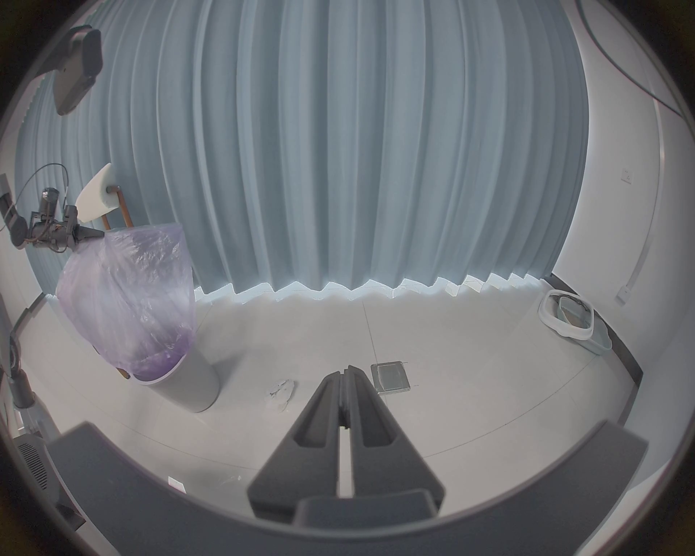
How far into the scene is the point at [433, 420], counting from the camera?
I'd estimate 44.1 centimeters.
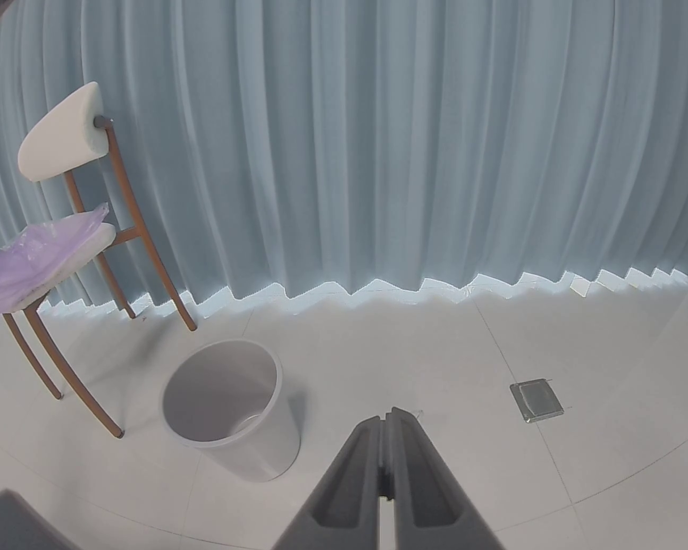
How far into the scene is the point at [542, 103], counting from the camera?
I'd estimate 59.2 centimeters.
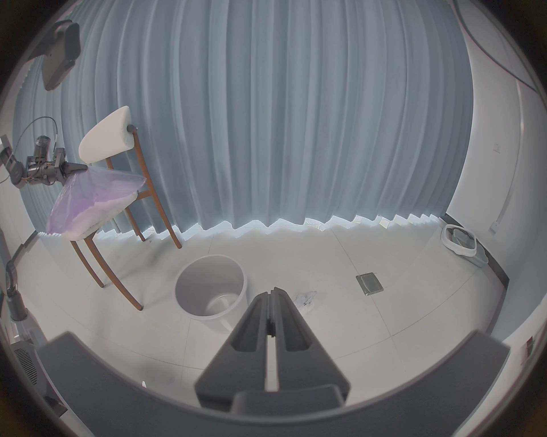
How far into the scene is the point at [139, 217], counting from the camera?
I'd estimate 81.2 centimeters.
